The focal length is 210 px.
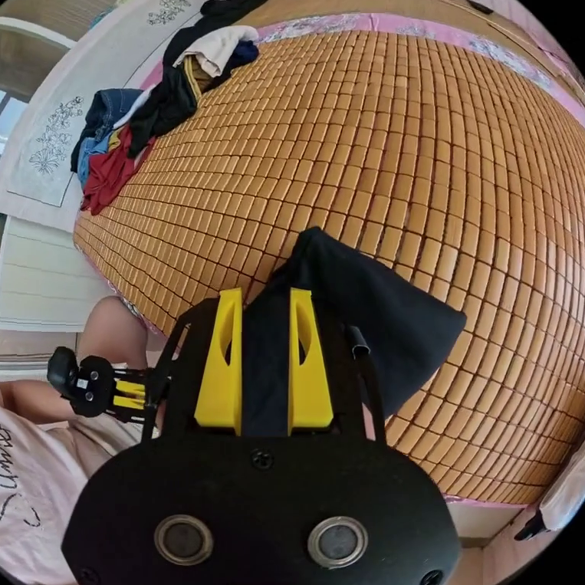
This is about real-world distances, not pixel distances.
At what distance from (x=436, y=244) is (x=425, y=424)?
19.7 centimetres

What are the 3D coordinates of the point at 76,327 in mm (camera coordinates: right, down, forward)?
(-1406, 240, 926)

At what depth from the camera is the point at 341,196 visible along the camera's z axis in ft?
0.822

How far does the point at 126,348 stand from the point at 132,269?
0.582 feet

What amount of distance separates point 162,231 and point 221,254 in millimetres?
169

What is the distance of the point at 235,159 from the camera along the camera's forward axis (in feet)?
1.028

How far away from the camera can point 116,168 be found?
1.519 feet

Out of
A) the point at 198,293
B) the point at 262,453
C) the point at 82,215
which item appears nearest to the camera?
the point at 262,453

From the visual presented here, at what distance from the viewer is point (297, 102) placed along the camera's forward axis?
0.287 meters

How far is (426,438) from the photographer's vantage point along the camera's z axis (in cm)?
18.7

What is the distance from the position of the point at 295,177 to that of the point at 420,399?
316 millimetres

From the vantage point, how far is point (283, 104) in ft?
0.970

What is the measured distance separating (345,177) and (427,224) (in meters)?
0.116

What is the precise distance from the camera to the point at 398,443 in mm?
198

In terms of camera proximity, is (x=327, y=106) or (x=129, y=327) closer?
(x=327, y=106)

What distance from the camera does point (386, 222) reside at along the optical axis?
0.229m

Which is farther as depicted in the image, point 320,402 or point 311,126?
point 311,126

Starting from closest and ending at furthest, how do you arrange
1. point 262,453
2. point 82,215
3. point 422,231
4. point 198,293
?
point 262,453, point 422,231, point 198,293, point 82,215

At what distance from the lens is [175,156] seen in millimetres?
376

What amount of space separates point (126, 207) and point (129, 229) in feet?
0.280

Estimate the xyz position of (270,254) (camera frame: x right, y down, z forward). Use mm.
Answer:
(-29, -50, 276)

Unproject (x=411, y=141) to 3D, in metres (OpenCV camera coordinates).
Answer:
(0.167, -0.198, 0.224)

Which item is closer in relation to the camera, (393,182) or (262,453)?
(262,453)
